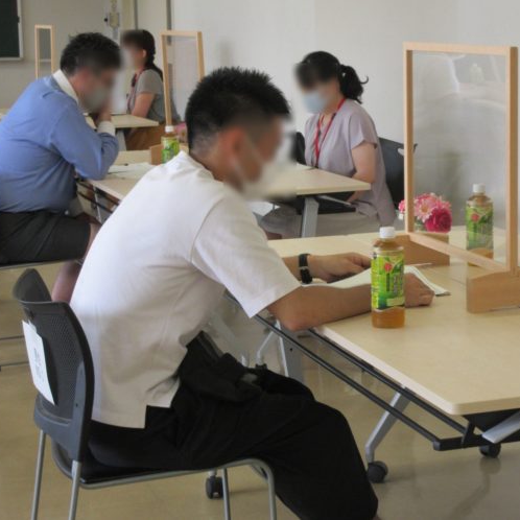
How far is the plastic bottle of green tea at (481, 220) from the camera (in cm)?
238.1
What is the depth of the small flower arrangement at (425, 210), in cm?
263.9
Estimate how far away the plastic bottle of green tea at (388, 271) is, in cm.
209.6
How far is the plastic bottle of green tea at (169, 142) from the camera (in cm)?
450.4
